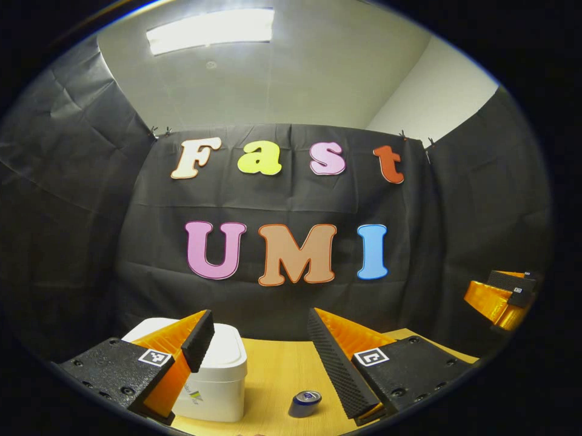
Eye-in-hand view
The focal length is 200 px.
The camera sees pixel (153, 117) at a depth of 187 centimeters.
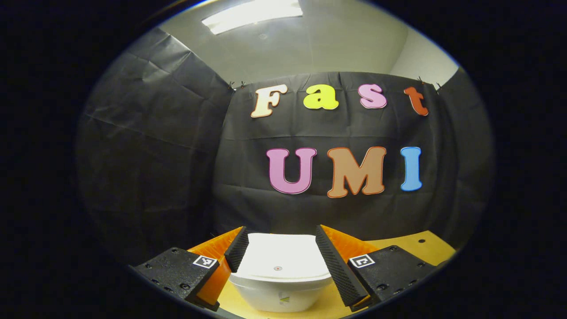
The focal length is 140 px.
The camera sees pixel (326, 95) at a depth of 79 centimeters.
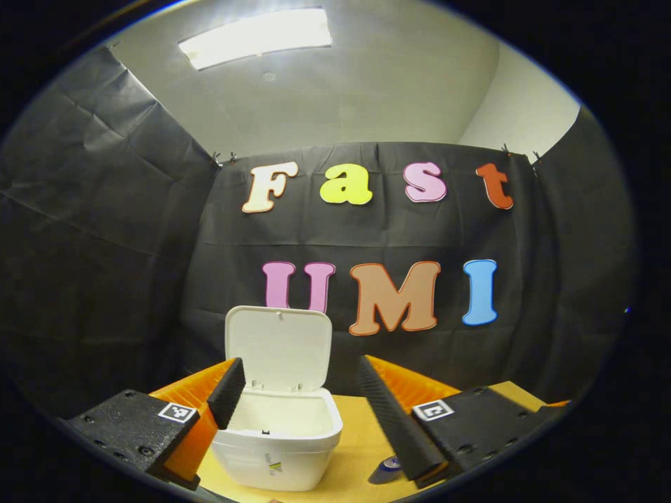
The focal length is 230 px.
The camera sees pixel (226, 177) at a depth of 108 centimeters.
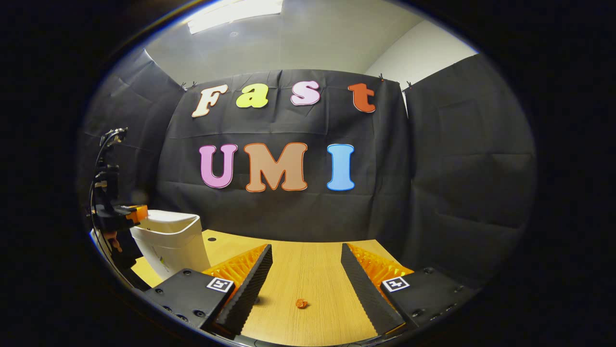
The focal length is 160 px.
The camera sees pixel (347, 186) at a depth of 91 centimeters.
